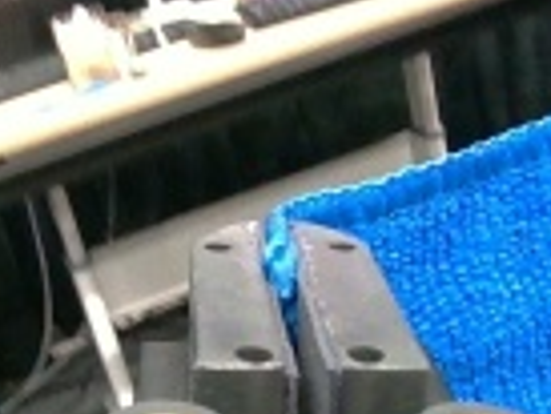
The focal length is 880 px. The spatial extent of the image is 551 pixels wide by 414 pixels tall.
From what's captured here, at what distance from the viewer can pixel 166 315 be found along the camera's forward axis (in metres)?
2.074

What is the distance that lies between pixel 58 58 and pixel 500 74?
1366 mm

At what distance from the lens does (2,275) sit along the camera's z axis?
186.8cm

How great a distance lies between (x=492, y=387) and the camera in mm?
147

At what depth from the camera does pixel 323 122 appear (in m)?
2.124

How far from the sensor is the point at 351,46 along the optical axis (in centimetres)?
106.9

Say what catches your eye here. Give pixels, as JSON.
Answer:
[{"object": "keyboard desk", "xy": [279, 50]}]

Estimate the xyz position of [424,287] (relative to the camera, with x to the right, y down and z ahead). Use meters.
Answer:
(0.023, 0.013, 0.140)

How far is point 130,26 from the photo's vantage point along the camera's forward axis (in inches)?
56.98

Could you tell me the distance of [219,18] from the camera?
4.417 ft

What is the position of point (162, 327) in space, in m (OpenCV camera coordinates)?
(-0.272, 0.288, 2.055)

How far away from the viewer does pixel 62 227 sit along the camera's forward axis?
149.7 cm
